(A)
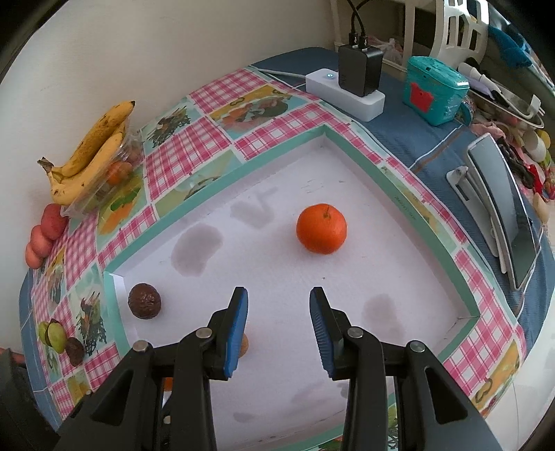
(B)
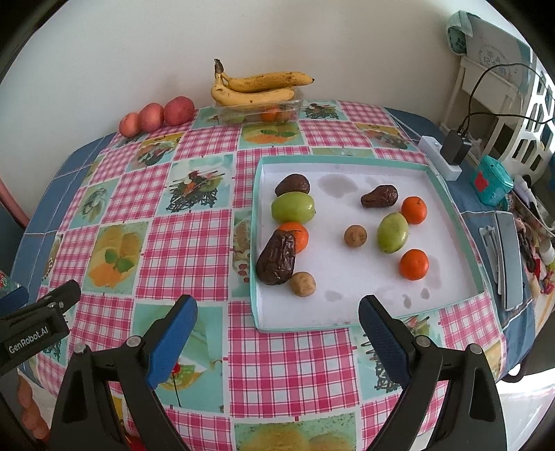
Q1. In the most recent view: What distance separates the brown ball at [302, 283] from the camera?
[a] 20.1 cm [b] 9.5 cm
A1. a

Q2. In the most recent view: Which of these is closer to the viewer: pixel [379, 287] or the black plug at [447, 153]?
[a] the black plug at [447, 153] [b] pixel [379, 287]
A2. b

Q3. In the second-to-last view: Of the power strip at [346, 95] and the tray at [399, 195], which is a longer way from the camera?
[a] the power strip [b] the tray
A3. a

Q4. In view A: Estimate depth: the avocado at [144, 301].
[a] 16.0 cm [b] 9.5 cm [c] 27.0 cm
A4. a

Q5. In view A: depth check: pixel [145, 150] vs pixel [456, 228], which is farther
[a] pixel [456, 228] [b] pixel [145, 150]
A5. b

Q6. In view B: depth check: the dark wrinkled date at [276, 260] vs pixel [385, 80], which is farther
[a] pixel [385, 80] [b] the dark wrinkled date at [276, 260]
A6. a

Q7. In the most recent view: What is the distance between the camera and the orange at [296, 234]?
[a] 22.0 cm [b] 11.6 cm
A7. a

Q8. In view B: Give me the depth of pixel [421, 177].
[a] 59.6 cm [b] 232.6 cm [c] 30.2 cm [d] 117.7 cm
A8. c

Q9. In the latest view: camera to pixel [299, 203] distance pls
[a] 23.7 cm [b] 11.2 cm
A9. a

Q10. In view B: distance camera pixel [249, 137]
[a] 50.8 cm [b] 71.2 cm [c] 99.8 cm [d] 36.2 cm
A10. d

